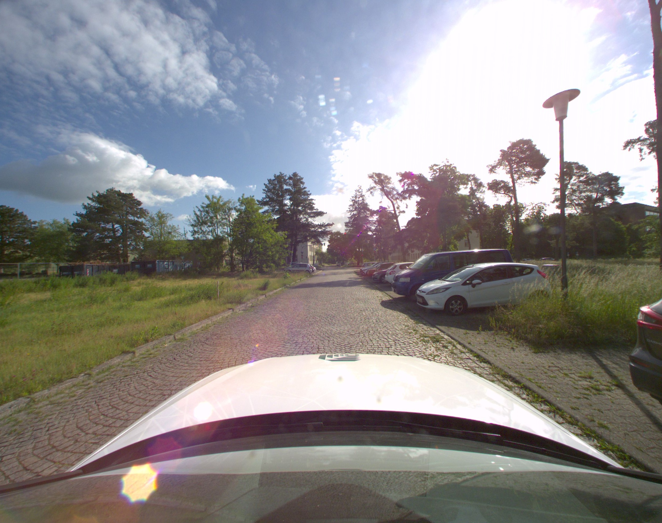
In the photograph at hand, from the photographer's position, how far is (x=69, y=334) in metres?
5.45

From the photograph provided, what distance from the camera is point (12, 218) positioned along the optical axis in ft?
195

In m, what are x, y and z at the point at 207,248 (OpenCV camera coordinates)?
(-14.94, -1.37, 28.80)

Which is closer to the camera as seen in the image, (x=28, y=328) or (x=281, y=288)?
(x=28, y=328)

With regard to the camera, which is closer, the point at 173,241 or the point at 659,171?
the point at 659,171

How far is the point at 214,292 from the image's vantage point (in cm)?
1002

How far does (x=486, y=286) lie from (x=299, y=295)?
24.8ft

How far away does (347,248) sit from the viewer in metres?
76.7

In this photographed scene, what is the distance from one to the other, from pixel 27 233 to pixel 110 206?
27.4m

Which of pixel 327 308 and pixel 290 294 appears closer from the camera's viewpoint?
pixel 327 308

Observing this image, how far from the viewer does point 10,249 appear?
56.4 metres

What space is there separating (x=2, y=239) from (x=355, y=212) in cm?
8874

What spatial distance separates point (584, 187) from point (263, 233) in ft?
206

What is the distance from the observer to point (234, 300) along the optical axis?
9669mm

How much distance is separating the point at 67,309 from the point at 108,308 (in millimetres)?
1267

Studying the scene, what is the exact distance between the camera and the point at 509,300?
20.7 feet

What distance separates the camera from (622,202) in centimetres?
4435

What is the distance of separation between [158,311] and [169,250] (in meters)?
60.3

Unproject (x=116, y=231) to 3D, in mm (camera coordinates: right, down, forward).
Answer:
(-48255, -6164, 54427)

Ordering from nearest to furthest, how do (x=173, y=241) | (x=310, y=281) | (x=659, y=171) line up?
(x=659, y=171)
(x=310, y=281)
(x=173, y=241)

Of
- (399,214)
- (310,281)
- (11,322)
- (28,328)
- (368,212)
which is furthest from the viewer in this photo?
(368,212)

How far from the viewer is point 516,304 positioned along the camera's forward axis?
19.8 ft

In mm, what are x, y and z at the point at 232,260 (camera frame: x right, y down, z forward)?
(-13535, 60, 32529)
